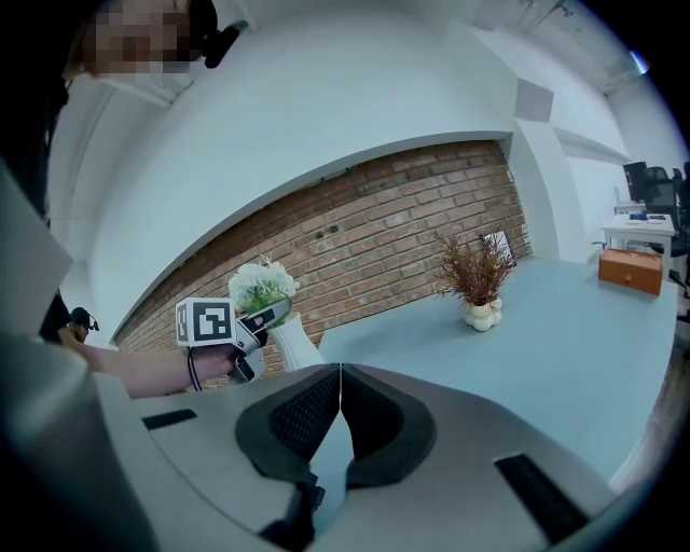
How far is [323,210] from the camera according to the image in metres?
0.693

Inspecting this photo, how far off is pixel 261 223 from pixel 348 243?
0.439 metres

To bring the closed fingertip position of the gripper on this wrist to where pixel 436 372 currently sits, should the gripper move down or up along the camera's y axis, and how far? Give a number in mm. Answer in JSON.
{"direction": "down", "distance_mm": 150}

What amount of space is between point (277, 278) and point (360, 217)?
531 millimetres

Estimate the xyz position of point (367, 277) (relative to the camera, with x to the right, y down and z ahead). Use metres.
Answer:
(0.100, -0.031, 0.739)

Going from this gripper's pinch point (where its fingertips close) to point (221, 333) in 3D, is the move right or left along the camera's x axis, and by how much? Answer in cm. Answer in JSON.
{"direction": "left", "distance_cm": 16.1}

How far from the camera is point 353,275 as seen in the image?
0.740m

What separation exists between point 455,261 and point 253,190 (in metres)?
0.754

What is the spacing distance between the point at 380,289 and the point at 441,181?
1.960 ft

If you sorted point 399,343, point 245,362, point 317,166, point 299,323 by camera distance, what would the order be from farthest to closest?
point 317,166
point 399,343
point 299,323
point 245,362

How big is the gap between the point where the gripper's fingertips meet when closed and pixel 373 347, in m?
0.453

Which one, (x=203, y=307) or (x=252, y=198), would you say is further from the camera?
(x=252, y=198)

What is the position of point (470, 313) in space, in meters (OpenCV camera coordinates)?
(0.340, 0.078, 0.376)

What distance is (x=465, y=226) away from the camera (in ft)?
2.160

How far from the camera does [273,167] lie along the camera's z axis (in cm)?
54.0

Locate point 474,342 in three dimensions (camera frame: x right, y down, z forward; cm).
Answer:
(33.7, 15.0, 34.5)

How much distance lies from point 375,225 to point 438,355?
55.8cm

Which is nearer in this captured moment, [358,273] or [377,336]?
[377,336]

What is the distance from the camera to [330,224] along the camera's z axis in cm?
70.4

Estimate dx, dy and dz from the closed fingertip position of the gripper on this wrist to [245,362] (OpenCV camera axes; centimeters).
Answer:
(-15.3, 7.2, 11.6)

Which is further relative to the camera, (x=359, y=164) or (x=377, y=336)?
(x=359, y=164)

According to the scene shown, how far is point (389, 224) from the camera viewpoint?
0.687 meters

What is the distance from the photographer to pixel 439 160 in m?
0.604

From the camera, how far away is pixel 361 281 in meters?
0.744

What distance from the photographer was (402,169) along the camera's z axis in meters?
0.631

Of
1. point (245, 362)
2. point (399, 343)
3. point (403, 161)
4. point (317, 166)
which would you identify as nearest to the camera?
point (245, 362)

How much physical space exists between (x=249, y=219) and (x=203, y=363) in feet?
2.402
